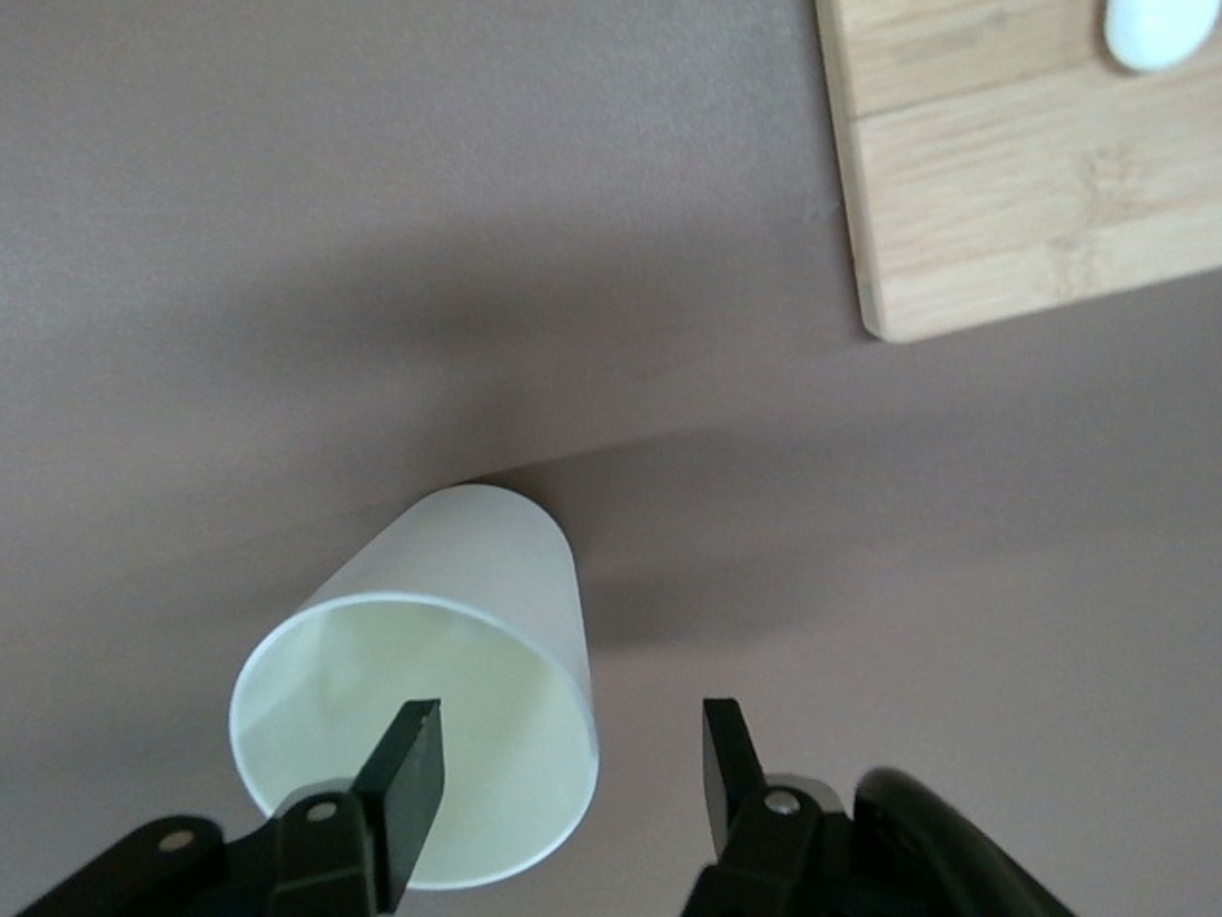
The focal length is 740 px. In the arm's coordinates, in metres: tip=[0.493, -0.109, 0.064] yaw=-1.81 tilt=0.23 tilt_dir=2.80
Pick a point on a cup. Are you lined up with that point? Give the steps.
Cup: at (319, 686)
Where the gripper would land: (567, 718)
Offset right in the picture ≈ -0.062 m
Offset up in the picture ≈ 0.000 m
Picture right, in the arm's axes = (cos(yaw), sin(yaw)) = (cos(-1.81), sin(-1.81)) = (-0.237, -0.972)
Picture up, in the arm's axes = (-sin(yaw), cos(yaw)) = (0.972, -0.237)
Move = offset right × picture right + offset up × picture up = -0.062 × (-0.237, -0.972) + 0.000 × (0.972, -0.237) = (0.015, 0.060) m
Target = tip + move = (0.493, -0.109) + (0.015, 0.060) = (0.508, -0.049) m
Distance to move = √(0.015² + 0.060²) = 0.062 m
Lined up (within 0.02 m)? 0.062 ≥ 0.02, so no
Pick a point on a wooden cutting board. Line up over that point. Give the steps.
Wooden cutting board: at (1024, 176)
Where the gripper would land: (567, 718)
Offset right in the picture ≈ 0.111 m
Offset up in the picture ≈ 0.116 m
Picture right, in the arm's axes = (cos(yaw), sin(yaw)) = (cos(-1.81), sin(-1.81)) = (-0.237, -0.972)
Picture up, in the arm's axes = (-sin(yaw), cos(yaw)) = (0.972, -0.237)
Move = offset right × picture right + offset up × picture up = 0.111 × (-0.237, -0.972) + 0.116 × (0.972, -0.237) = (0.086, -0.135) m
Target = tip + move = (0.493, -0.109) + (0.086, -0.135) = (0.579, -0.244) m
Distance to move = √(0.086² + (-0.135)²) = 0.160 m
Lined up to begin with (within 0.02 m)? 0.160 ≥ 0.02, so no
